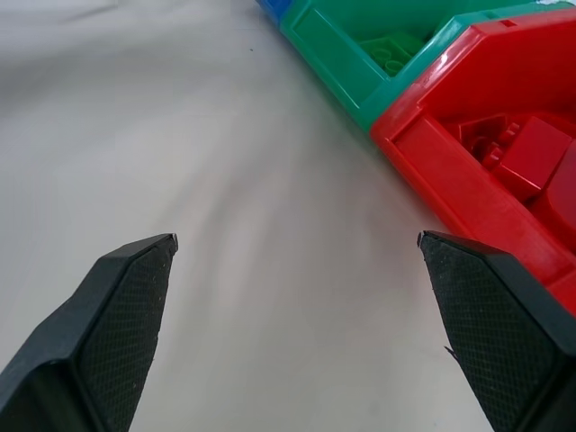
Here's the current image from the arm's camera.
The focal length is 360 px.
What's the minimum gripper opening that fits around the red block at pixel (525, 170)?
21 millimeters
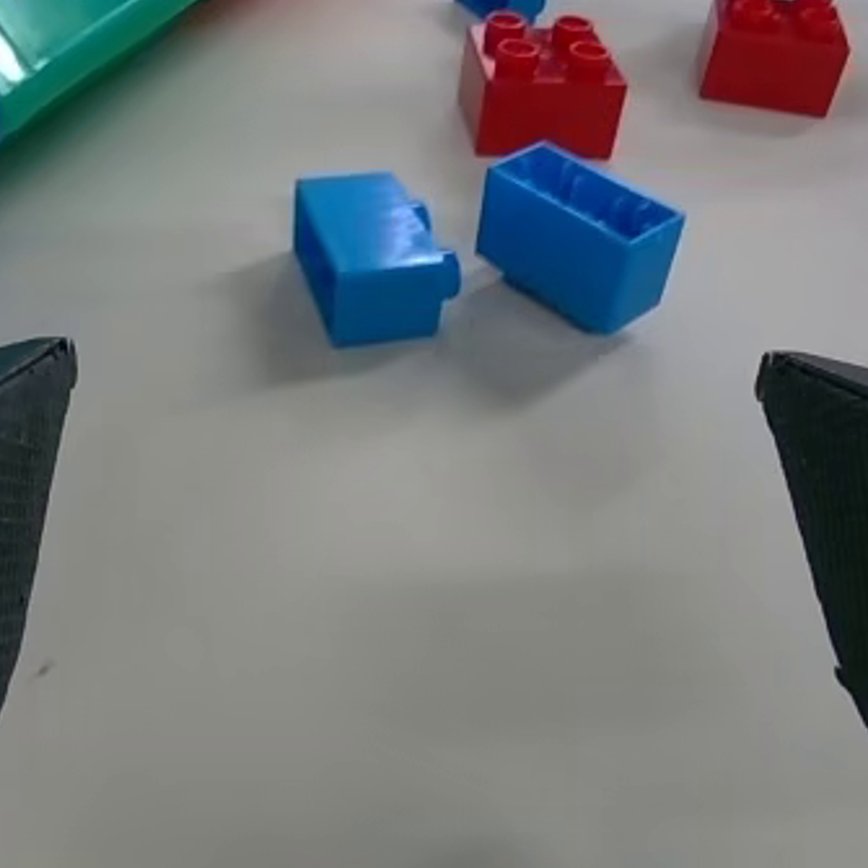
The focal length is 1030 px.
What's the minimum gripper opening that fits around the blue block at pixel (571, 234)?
26 millimeters
